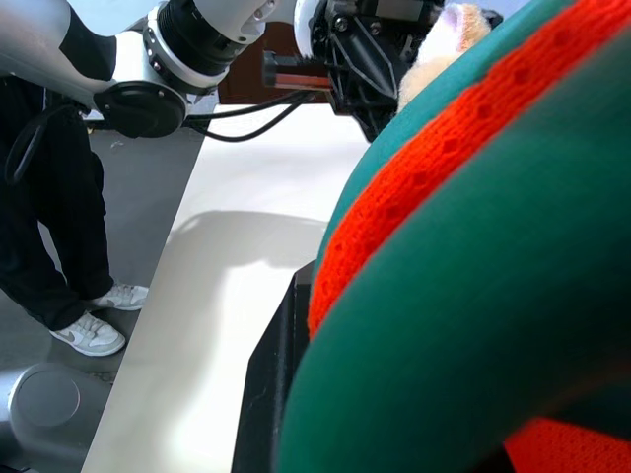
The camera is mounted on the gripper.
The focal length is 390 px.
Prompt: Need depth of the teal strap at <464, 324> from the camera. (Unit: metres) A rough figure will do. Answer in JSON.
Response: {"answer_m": 0.05}

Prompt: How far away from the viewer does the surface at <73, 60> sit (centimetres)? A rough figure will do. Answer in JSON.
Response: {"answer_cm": 26}

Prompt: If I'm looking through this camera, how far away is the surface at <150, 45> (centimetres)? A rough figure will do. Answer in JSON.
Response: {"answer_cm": 28}

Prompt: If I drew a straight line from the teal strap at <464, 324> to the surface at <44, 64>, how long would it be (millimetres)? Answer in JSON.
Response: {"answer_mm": 312}

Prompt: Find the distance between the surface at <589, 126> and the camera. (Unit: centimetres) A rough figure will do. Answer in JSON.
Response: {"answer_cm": 5}

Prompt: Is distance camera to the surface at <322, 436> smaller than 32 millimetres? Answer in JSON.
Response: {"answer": false}

